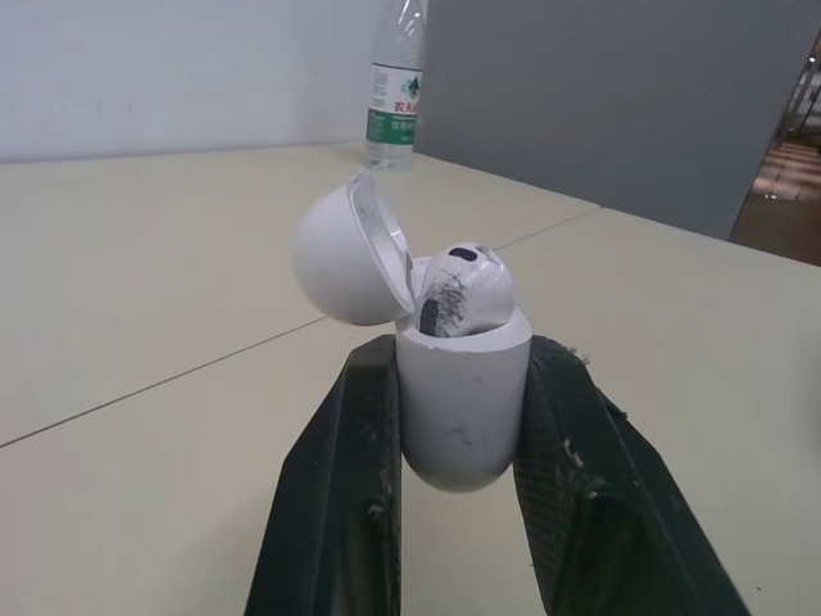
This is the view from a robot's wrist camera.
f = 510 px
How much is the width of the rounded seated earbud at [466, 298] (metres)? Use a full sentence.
A gripper closing on the rounded seated earbud at [466, 298] needs an opening of about 0.013 metres.

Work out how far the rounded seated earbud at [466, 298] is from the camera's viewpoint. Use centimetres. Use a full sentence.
The camera sees the rounded seated earbud at [466, 298] at a depth of 7.0 centimetres.

